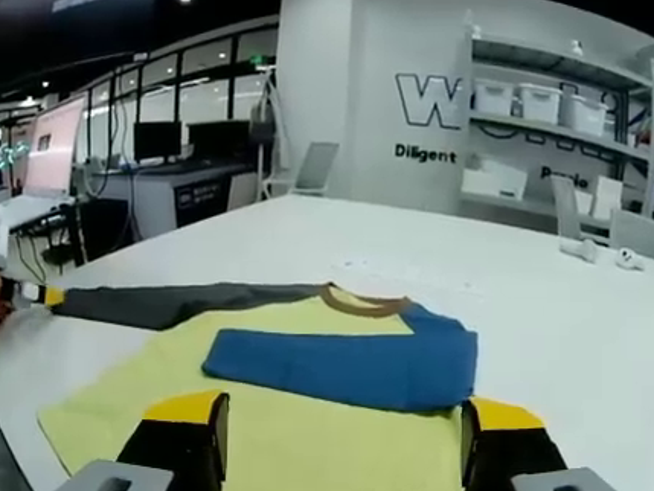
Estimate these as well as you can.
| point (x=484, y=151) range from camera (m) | 2.36 |
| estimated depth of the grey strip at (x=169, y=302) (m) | 0.43 |
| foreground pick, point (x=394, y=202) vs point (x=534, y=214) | point (x=534, y=214) |
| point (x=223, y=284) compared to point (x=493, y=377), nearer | point (x=493, y=377) |
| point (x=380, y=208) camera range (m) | 1.11 |
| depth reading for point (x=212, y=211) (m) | 2.47 |
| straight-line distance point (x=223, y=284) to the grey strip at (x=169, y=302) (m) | 0.10 |
